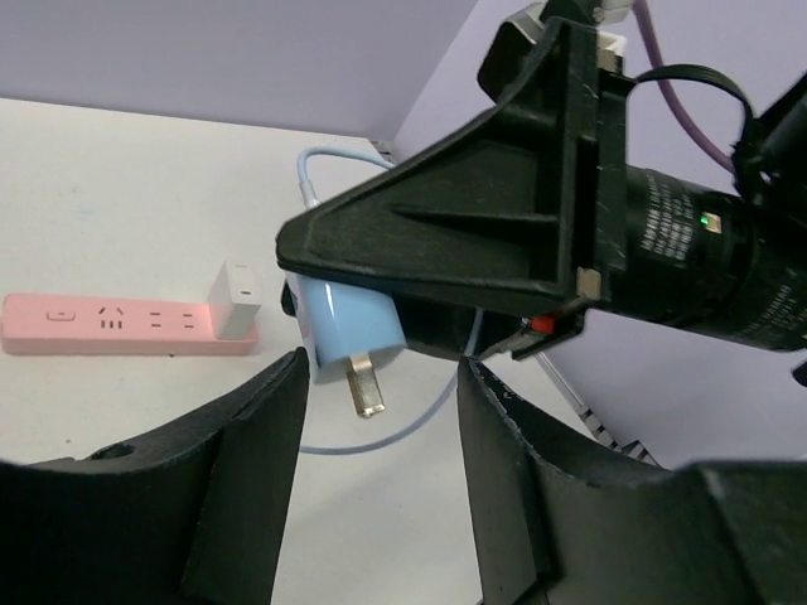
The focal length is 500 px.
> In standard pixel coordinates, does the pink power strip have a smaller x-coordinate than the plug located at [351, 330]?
Yes
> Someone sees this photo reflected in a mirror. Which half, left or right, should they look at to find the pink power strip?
Right
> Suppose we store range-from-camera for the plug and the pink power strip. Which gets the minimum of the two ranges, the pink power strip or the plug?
The plug
